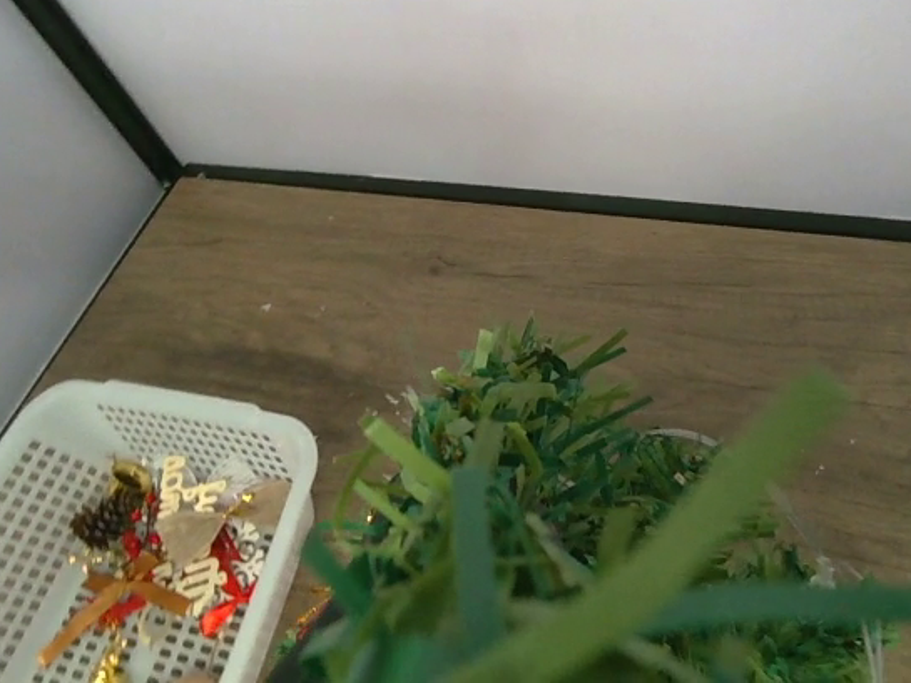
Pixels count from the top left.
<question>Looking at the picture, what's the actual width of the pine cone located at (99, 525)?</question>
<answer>About 33 mm</answer>
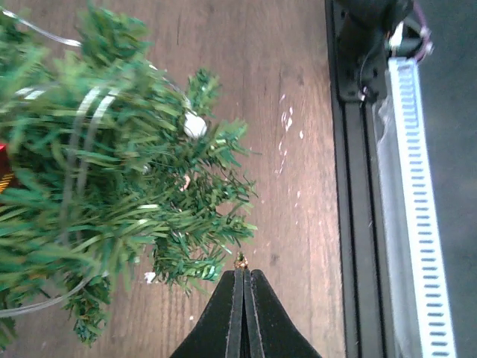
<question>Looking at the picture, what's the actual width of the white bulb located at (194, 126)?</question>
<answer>About 15 mm</answer>
